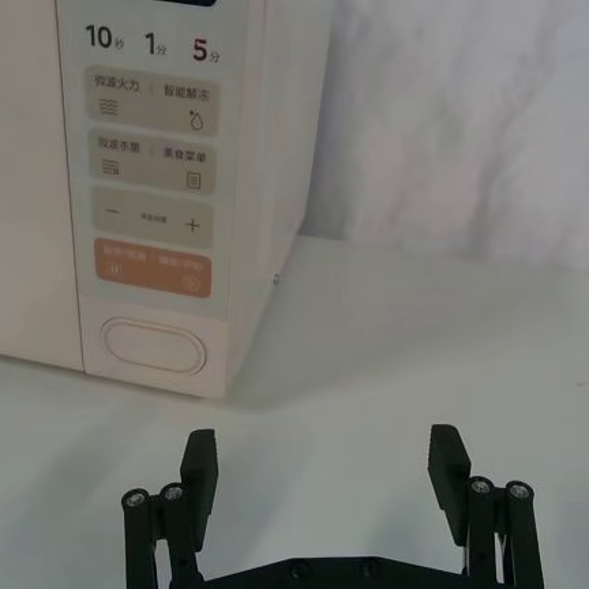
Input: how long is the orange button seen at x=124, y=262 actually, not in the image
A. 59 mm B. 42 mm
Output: A
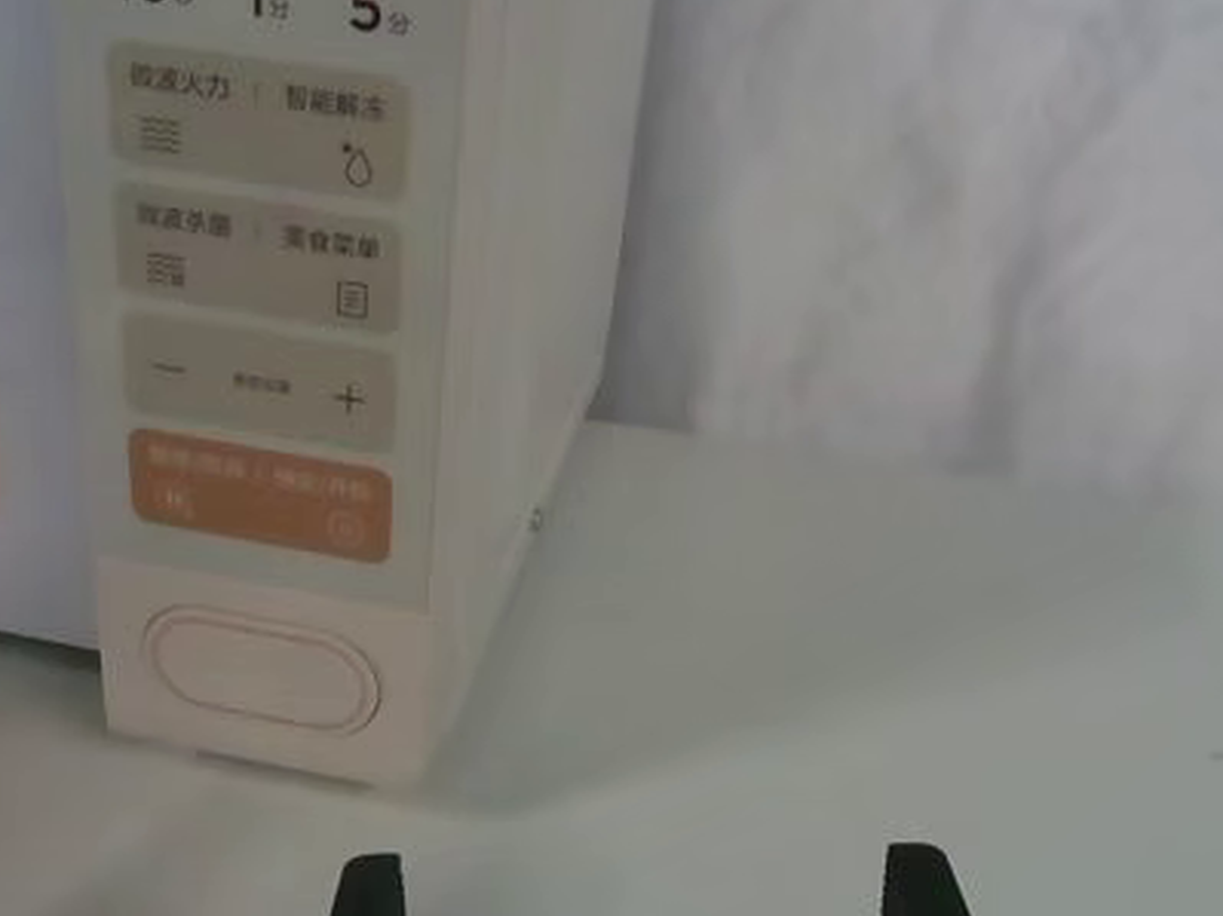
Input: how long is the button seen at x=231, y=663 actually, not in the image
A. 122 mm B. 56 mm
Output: B
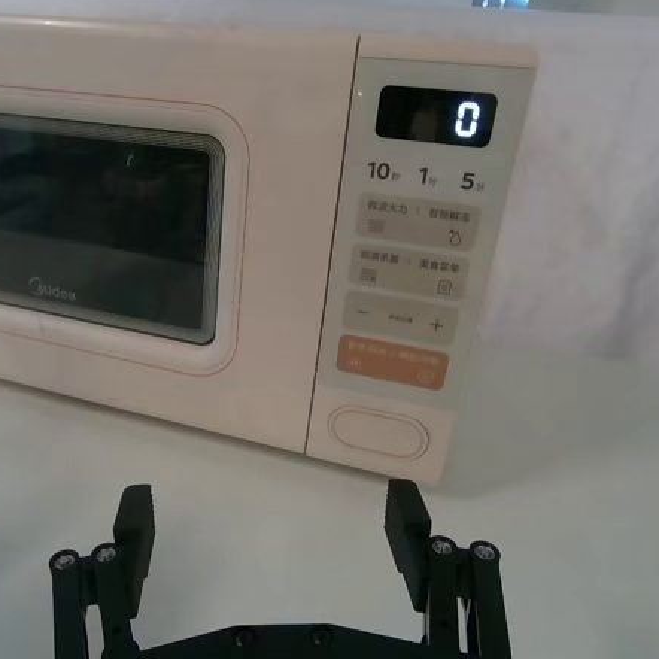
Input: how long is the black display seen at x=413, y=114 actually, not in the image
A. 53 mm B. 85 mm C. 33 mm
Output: A
